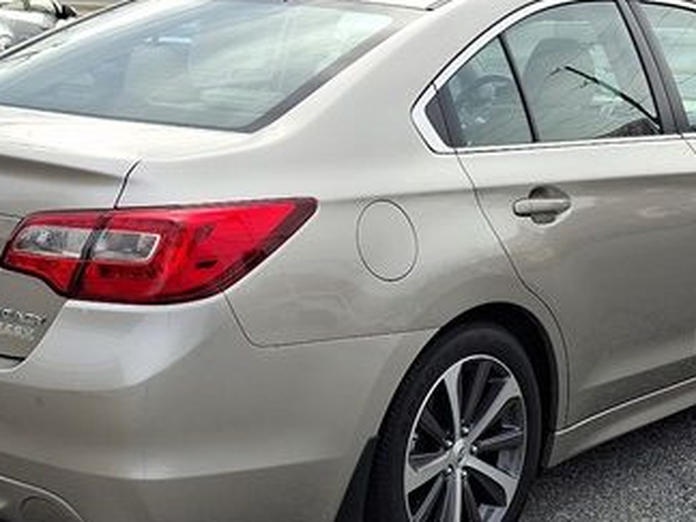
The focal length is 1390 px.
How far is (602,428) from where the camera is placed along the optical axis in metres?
4.09

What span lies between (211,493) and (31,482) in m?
0.40

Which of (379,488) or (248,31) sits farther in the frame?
(248,31)

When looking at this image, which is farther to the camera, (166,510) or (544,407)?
(544,407)

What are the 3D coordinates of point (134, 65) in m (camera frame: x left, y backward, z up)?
(0.59, -3.89, 0.54)

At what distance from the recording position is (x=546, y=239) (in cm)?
369

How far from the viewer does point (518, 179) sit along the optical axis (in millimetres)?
3663

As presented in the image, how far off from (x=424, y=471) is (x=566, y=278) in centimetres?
70

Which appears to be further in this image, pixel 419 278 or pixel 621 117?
pixel 621 117

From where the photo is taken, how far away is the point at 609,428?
4.11m

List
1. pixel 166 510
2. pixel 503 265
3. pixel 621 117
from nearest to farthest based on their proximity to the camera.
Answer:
pixel 166 510 → pixel 503 265 → pixel 621 117

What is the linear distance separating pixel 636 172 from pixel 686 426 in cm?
131

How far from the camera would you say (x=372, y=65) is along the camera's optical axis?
353 centimetres

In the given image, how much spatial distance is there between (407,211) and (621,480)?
154 cm

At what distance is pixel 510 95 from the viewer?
383 centimetres

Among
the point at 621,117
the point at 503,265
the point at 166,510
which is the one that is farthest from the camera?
the point at 621,117

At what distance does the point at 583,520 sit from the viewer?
407 cm

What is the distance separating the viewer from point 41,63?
4.09 metres

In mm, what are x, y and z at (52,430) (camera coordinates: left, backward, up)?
(632, -2956, -363)

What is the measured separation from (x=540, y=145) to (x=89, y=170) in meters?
1.36

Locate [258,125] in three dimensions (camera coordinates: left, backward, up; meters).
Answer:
(0.21, -3.32, 0.32)

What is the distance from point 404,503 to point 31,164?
1196 mm

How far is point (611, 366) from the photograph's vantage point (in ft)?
13.2
